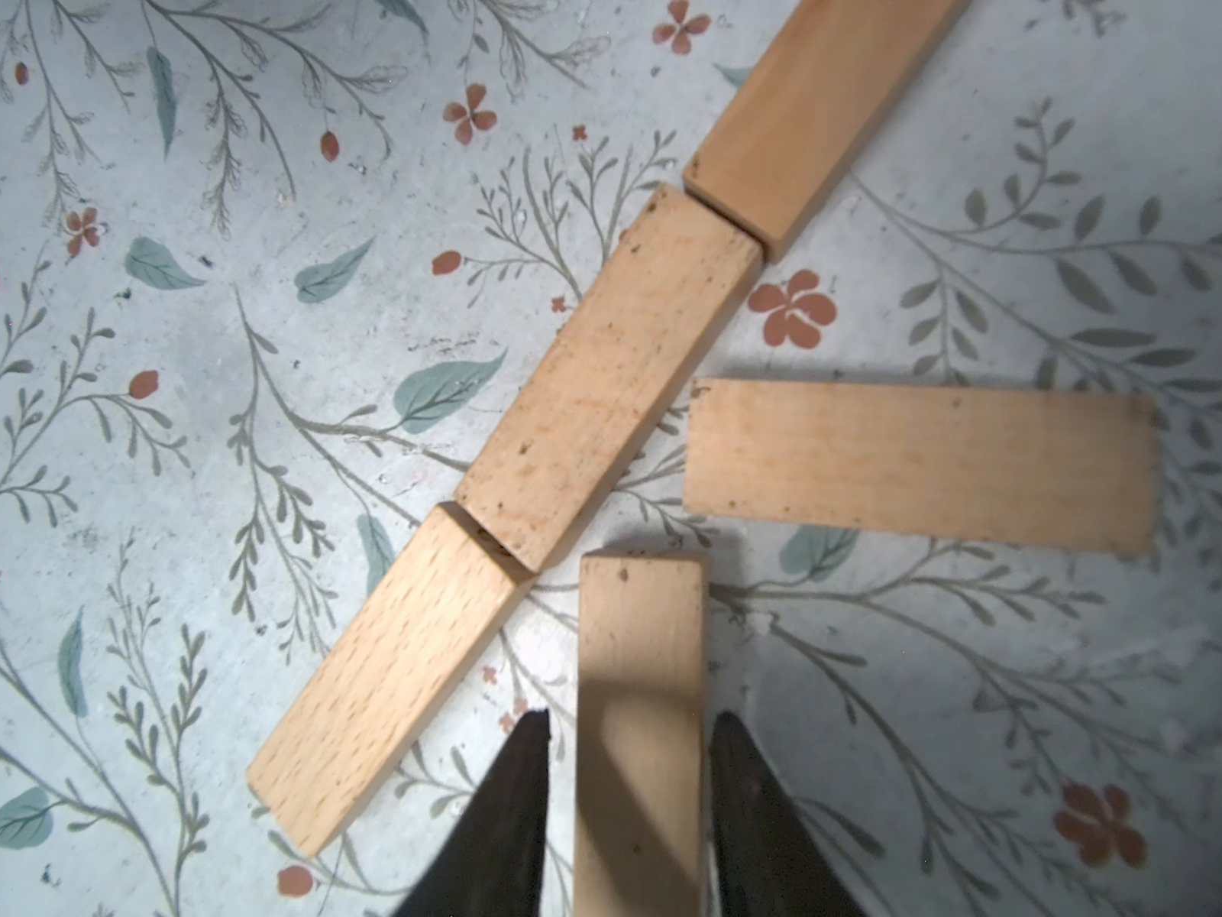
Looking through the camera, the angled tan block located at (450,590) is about 11 cm away.
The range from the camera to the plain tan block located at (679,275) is 10 cm.
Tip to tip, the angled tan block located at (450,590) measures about 8 cm.
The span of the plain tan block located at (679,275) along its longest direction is 7 cm.
